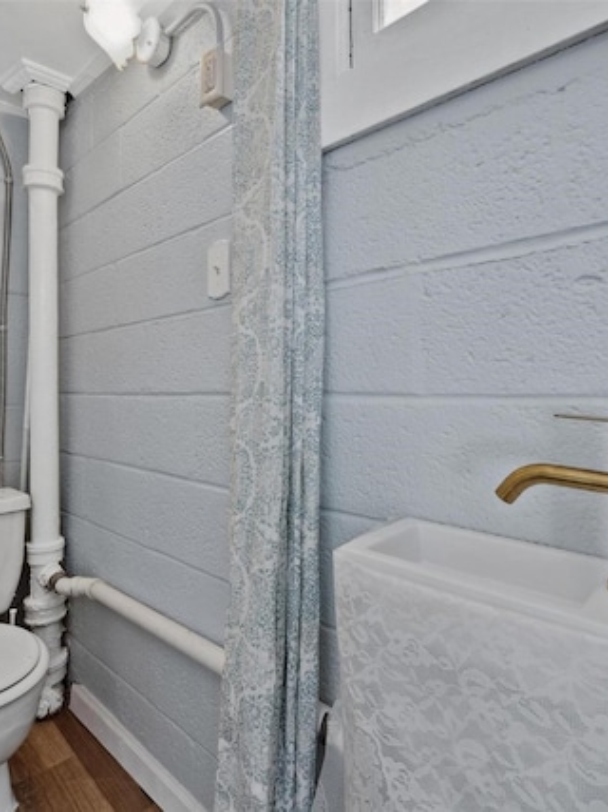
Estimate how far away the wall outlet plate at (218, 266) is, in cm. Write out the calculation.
Edge pixels: (218, 239), (217, 300)
Real span ≈ 13.3 cm
Apparent span = √((218 - 217)² + (300 - 239)²) = 61 px
Focal length ≈ 500 px
Depth = focal length · real span / apparent span = 500 · 13.3 / 61 = 109.0 cm
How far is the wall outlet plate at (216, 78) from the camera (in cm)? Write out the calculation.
Edge pixels: (216, 47), (217, 110)
Real span ≈ 13.4 cm
Apparent span = √((217 - 216)² + (110 - 47)²) = 63 px
Depth = focal length · real span / apparent span = 500 · 13.4 / 63 = 106.3 cm
